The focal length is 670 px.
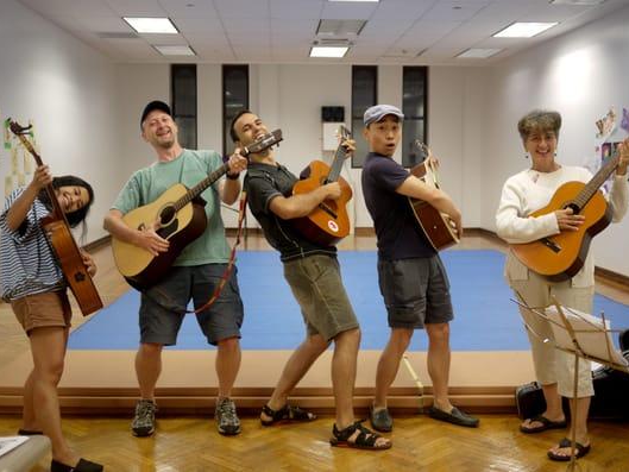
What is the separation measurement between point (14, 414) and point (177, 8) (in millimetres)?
5498

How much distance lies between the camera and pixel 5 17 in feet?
23.5

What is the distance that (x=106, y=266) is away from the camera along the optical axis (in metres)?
8.81

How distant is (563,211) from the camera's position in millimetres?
2935

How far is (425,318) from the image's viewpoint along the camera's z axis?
3.31 metres

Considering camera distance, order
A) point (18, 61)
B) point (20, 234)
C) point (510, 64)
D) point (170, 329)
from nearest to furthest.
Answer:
point (20, 234) → point (170, 329) → point (18, 61) → point (510, 64)

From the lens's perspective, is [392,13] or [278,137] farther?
[392,13]

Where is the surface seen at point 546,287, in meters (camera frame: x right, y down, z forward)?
(1.07, 0.24, 3.09)

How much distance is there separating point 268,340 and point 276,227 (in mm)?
2216

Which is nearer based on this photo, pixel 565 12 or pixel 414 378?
pixel 414 378

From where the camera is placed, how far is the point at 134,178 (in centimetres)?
331

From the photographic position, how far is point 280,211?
2912 millimetres

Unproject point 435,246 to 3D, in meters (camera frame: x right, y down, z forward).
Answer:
(0.57, 0.05, 3.15)

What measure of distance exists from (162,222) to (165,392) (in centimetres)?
98

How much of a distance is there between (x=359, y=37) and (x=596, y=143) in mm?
3585

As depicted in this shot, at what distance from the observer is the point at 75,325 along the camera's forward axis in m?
5.53

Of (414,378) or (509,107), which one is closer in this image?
(414,378)

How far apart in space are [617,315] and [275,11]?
4987 millimetres

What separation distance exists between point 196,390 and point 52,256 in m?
1.16

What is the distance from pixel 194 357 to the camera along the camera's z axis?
13.4ft

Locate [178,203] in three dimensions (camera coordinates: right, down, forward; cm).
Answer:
(-63, -15, 312)

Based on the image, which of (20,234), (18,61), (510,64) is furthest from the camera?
(510,64)

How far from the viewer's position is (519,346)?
4888 millimetres
